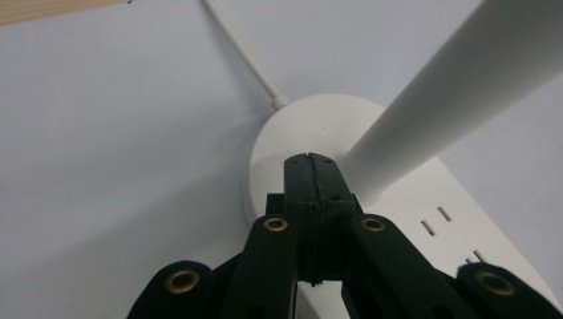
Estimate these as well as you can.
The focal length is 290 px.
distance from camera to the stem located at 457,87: 6.6cm.
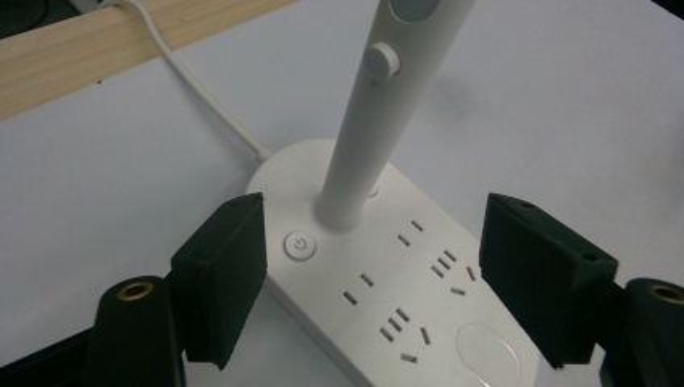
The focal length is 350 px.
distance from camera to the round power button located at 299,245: 17.5cm.
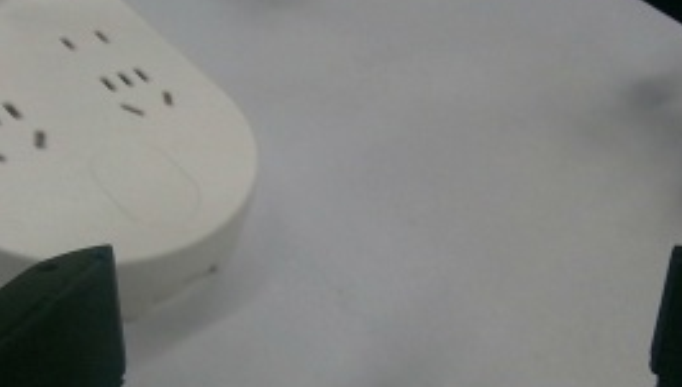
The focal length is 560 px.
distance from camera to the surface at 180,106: 18.8cm.
